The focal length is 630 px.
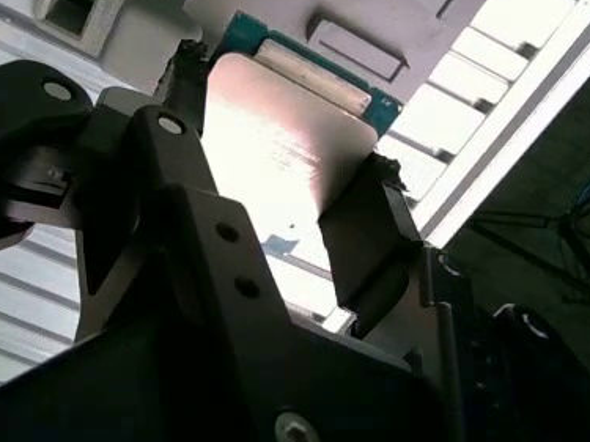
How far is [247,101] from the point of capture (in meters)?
0.138

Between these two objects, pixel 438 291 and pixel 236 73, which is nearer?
pixel 438 291

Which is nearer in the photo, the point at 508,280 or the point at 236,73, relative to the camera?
the point at 236,73

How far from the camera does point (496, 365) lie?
3.78 inches

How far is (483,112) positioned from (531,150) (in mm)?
1069

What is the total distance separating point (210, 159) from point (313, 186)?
0.026 m

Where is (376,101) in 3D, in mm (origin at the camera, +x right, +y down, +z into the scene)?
(19, -27, 144)

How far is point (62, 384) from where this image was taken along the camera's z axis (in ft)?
0.207

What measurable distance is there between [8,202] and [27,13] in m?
0.291

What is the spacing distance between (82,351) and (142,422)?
0.036 ft

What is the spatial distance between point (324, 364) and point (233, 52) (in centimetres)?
7.5

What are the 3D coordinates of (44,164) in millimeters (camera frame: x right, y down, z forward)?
(-41, -9, 98)

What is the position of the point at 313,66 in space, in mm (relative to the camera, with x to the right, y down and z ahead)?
(4, -34, 139)

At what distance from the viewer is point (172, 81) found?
127 millimetres

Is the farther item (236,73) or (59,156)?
(236,73)

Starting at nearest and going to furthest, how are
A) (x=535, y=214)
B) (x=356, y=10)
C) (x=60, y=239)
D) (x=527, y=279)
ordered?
1. (x=356, y=10)
2. (x=60, y=239)
3. (x=535, y=214)
4. (x=527, y=279)

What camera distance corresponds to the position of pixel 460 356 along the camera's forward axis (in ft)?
0.304

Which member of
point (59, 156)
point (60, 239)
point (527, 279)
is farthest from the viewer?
point (527, 279)

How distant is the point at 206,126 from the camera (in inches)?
5.51

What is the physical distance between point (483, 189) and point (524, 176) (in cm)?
106.9

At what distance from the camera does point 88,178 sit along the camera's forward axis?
0.102 meters

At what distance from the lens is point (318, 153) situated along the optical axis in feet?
0.486

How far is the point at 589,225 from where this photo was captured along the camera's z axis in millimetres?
1401
